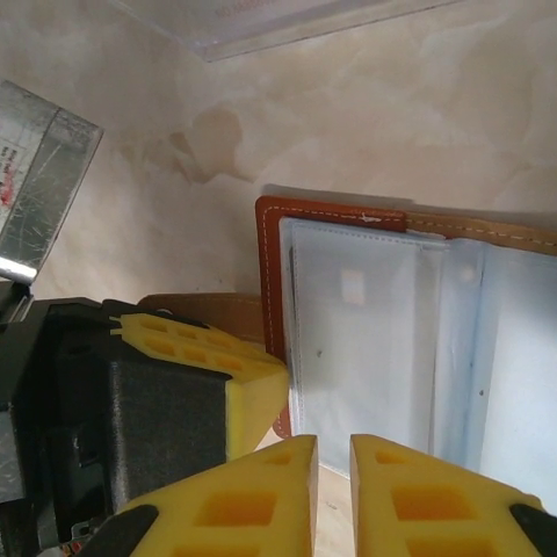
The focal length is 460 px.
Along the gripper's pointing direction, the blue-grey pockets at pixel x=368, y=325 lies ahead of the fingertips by 5.6 cm.
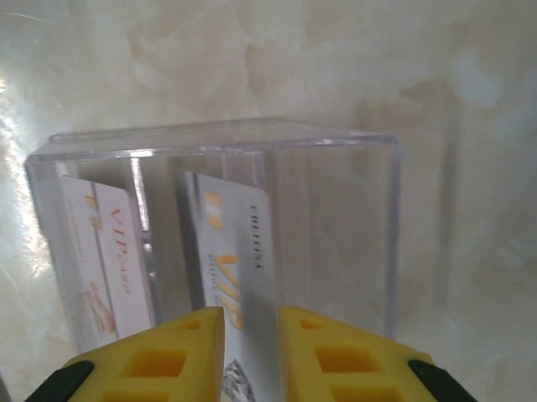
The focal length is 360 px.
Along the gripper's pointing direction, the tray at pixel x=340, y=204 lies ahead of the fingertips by 6.7 cm.
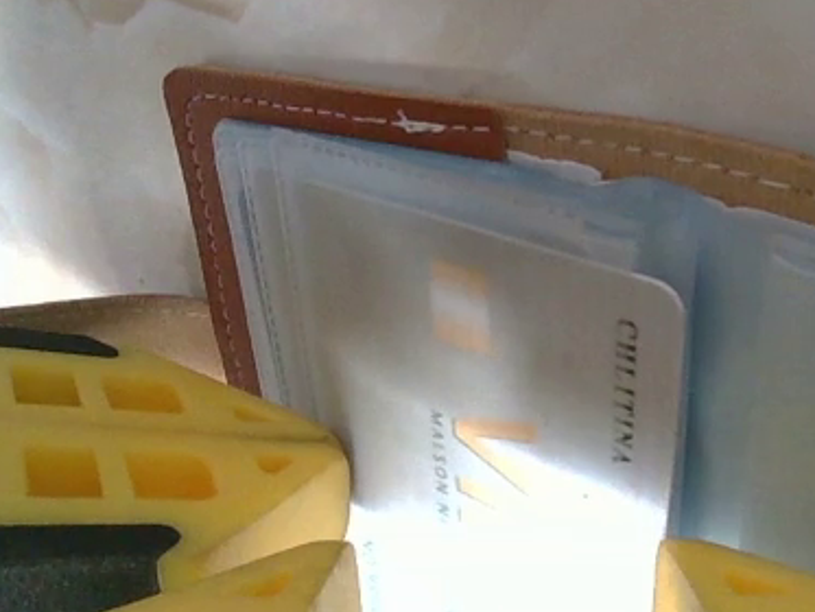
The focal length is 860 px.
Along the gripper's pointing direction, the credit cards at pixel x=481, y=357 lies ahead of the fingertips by 1.9 cm.
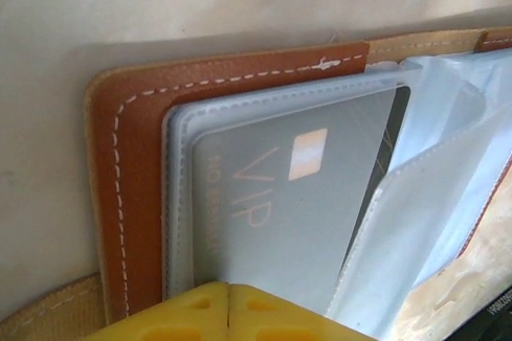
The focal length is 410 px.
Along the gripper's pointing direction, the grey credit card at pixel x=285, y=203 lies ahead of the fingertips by 0.7 cm.
